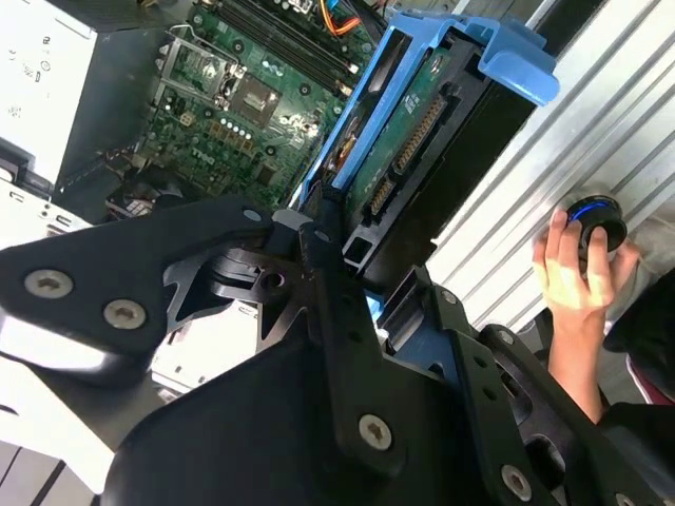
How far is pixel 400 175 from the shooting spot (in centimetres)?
12.8

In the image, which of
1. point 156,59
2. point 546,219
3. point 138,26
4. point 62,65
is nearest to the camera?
point 62,65

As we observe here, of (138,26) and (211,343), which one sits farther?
(211,343)

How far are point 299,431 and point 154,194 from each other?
1.202ft

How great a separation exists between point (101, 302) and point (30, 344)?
0.43 inches

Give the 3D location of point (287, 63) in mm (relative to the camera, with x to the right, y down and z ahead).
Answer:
(-47, -182, 406)

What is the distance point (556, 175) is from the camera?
470 mm

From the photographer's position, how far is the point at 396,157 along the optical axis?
12.9 cm

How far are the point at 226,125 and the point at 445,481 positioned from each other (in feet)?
1.42

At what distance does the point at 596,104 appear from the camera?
429 millimetres

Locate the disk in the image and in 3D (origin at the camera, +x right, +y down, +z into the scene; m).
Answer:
(406, 125), at (0.022, -0.039, 0.131)

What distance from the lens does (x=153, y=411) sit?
0.06 meters

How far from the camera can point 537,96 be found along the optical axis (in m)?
0.11

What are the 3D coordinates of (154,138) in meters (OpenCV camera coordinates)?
(-0.197, -0.123, 0.454)

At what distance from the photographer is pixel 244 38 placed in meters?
0.40

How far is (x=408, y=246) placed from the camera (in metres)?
0.14

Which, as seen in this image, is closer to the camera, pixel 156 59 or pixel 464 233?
pixel 156 59
